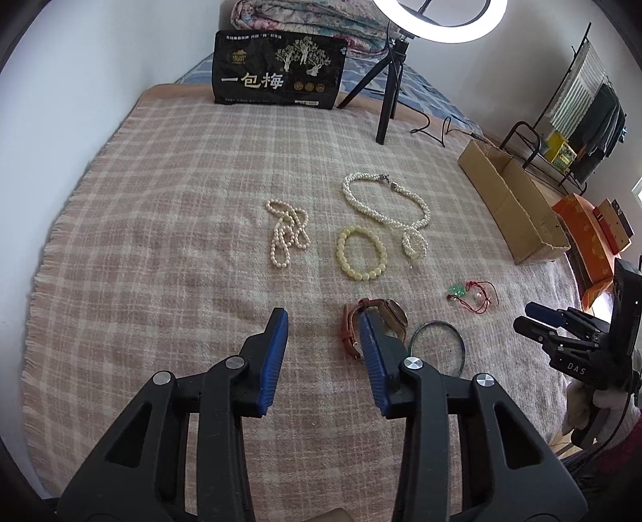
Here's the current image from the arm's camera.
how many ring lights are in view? There is one ring light, partly cut off at the top.
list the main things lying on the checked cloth pearl-like necklaces, beaded bracelet, brown-strap watch, red cord bracelet, dark bangle, black bag, open box
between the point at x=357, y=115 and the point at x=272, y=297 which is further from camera the point at x=357, y=115
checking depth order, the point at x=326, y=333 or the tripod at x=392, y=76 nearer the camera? the point at x=326, y=333
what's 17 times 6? 17 times 6 is 102.
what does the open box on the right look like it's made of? It looks like brown cardboard.
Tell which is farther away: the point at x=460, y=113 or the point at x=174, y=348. the point at x=460, y=113
